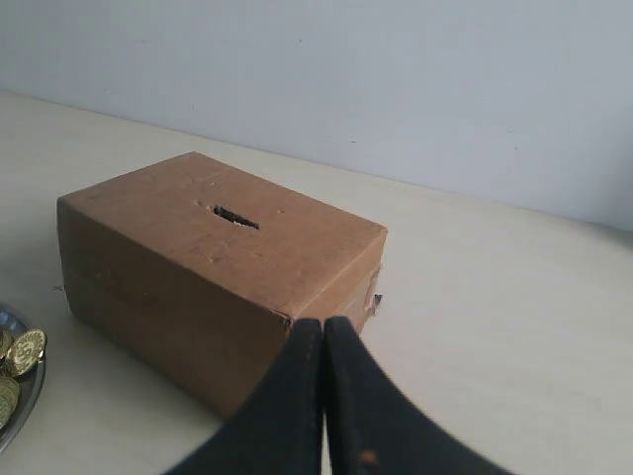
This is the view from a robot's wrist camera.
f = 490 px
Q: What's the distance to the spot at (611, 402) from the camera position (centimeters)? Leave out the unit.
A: 38.4
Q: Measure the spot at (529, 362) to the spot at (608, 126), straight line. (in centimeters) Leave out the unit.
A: 32.4
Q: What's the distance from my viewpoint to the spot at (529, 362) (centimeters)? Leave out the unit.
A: 40.9
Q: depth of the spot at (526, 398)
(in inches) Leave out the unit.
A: 14.8
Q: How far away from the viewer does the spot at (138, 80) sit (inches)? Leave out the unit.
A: 27.8
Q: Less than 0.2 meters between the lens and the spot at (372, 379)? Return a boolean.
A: True
